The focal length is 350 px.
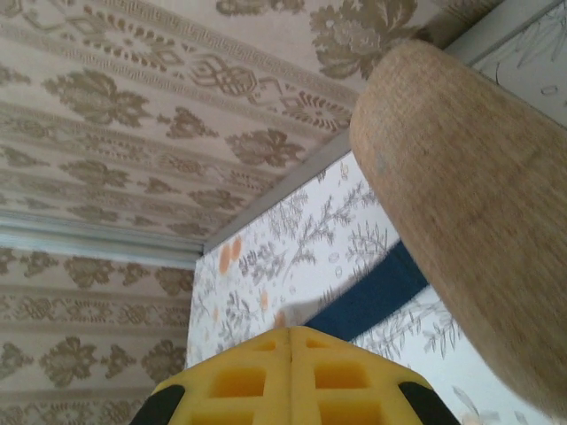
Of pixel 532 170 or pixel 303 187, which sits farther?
pixel 303 187

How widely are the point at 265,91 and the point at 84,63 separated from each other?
0.381 feet

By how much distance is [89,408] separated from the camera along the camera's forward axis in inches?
19.53

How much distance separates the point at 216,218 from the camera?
0.497 m

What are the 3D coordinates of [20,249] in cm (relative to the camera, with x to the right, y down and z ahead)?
(-39.6, 5.5, 51.1)

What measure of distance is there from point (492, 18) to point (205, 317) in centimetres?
42.5

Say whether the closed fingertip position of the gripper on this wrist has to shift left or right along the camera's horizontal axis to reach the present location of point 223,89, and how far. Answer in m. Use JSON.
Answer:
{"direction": "left", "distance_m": 0.045}

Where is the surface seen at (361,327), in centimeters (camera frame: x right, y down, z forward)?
(4.1, 6.2, 18.5)

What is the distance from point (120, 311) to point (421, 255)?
0.552 metres

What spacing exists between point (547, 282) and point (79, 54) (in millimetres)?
254

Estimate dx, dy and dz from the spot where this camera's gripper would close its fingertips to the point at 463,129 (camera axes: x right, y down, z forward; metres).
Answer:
(0.056, -0.062, 0.017)

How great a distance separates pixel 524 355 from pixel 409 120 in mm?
87

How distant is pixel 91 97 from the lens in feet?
0.818

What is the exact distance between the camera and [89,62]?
21.5 cm

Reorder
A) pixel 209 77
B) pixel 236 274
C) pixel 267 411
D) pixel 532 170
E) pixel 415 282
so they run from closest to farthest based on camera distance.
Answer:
pixel 267 411
pixel 532 170
pixel 415 282
pixel 209 77
pixel 236 274

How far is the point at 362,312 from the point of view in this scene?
0.183 meters

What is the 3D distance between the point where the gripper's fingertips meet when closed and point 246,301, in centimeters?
26.0

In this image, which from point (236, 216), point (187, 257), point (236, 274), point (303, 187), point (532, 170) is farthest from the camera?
point (187, 257)

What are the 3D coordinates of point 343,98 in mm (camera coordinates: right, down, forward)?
(41, -81, 246)

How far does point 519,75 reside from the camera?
13.6cm

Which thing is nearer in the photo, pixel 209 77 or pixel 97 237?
pixel 209 77

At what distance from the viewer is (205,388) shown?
6.2cm

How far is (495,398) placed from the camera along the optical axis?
122mm

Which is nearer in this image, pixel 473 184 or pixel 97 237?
pixel 473 184

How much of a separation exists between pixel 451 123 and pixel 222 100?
17.9 centimetres

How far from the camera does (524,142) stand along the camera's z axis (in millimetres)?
95

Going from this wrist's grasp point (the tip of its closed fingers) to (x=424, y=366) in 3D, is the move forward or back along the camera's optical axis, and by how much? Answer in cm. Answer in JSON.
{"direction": "forward", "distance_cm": 5.7}
